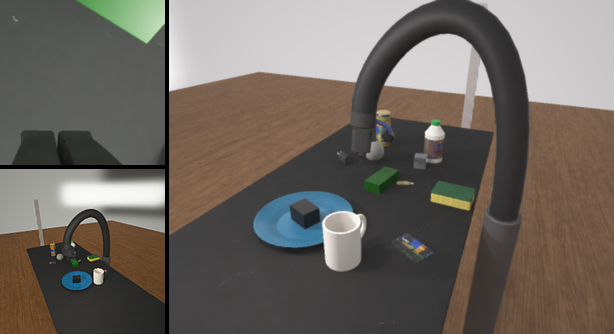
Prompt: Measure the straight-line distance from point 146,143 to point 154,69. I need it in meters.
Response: 0.050 m

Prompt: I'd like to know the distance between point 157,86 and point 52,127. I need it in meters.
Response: 0.058 m

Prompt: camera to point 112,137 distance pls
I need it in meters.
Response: 0.199 m

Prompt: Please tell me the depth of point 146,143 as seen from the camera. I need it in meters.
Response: 0.209 m

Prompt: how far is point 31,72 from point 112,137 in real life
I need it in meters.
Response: 0.065 m

